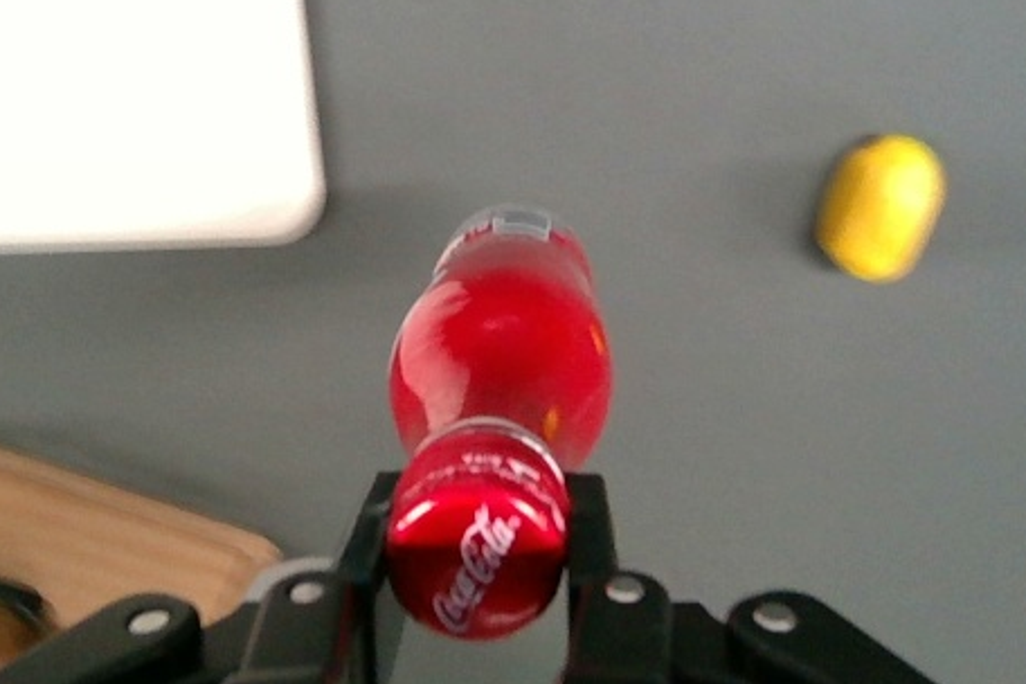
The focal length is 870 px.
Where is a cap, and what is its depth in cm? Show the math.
Location: (478, 534)
Opposite edges: (478, 419), (478, 637)
Size in the image = 637 - 419 = 218 px
Actual size ≈ 3.2 cm
Distance from the camera = focal length · actual size / size in the image = 870 · 3.2 / 218 = 12.8 cm
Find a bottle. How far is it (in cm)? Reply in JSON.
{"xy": [502, 349], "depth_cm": 17.8}
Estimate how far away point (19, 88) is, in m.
0.47
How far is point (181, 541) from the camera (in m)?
0.55
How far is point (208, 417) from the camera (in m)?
0.55
